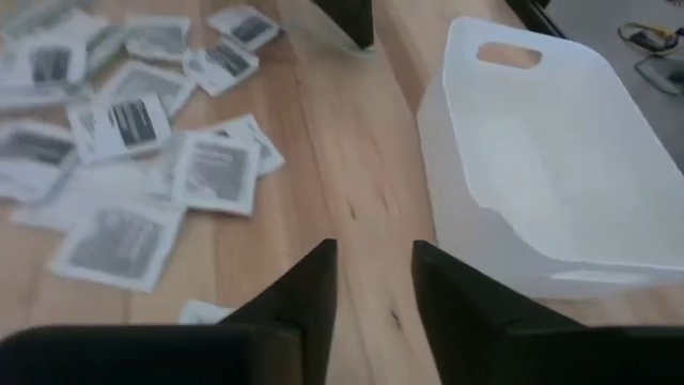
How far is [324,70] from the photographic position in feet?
1.024

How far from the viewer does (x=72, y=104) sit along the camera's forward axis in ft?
0.769

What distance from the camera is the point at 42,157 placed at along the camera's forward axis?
8.29 inches

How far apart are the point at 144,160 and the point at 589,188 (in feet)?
1.057

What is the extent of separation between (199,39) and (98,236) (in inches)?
7.36

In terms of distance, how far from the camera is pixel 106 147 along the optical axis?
22.4 cm

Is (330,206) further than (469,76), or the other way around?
(469,76)

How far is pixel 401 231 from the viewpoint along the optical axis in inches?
9.48

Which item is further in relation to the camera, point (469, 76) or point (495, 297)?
point (469, 76)

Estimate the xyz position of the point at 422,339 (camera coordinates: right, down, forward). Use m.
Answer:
(0.042, 0.086, 0.205)

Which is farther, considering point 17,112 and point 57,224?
point 17,112

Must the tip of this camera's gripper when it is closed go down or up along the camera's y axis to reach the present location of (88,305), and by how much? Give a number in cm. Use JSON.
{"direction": "down", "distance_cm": 3.9}

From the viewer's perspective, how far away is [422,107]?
0.958ft

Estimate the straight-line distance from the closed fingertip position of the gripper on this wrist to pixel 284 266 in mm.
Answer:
115

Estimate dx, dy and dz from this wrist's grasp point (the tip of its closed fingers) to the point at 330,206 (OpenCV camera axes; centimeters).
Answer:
(-2.4, -0.8, 12.9)

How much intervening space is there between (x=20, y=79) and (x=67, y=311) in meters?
0.169

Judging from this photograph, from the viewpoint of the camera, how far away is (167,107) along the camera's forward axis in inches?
9.93

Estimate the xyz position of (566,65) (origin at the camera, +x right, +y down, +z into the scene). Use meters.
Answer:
(0.177, -0.103, 0.285)

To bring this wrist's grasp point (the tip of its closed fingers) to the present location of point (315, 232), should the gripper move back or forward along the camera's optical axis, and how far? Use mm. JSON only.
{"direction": "forward", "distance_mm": 117}

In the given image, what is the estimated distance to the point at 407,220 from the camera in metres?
0.246

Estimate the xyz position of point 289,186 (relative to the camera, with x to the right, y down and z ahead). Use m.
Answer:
(-0.042, -0.004, 0.240)

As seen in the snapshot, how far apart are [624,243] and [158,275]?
0.295m

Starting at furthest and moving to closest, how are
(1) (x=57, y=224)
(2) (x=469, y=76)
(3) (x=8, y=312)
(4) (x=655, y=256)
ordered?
(2) (x=469, y=76), (4) (x=655, y=256), (1) (x=57, y=224), (3) (x=8, y=312)

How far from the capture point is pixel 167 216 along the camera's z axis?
0.209 meters

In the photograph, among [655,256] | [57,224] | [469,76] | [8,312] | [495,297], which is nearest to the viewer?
[495,297]

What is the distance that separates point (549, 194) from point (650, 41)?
342.5cm

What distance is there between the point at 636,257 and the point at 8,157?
1.296 ft
